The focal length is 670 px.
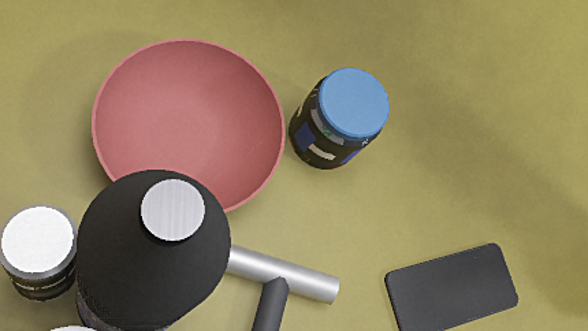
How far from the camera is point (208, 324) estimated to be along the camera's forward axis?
2.056 ft

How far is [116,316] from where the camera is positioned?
40.1 cm

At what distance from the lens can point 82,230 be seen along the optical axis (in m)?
0.39

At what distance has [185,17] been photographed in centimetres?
71.1

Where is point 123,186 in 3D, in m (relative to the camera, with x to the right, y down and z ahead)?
(-0.096, 0.011, 0.389)

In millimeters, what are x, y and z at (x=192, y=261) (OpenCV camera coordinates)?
(-54, 50, 367)

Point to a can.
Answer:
(38, 250)

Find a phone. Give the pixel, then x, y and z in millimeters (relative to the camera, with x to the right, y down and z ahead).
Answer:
[450, 290], at (161, 127, 695)

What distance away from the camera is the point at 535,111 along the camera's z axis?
0.81 meters

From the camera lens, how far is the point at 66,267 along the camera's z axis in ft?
1.60

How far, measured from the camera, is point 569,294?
74.3 cm

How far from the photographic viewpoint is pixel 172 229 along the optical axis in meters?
0.33
